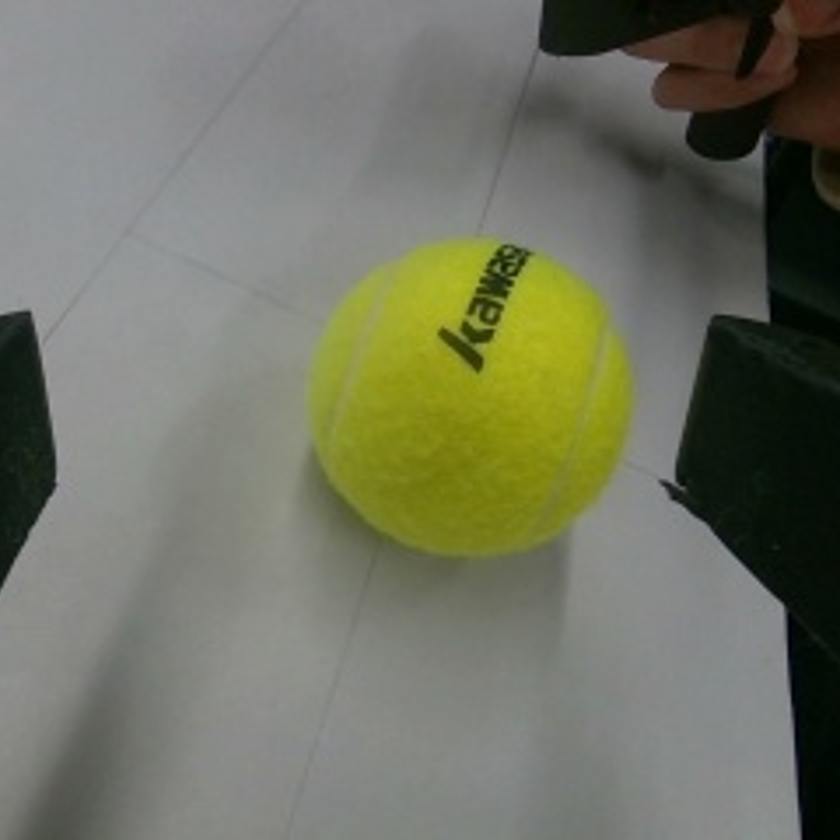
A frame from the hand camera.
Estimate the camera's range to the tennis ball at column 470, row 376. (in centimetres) about 13.1 centimetres
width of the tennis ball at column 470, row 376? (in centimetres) about 6.2 centimetres
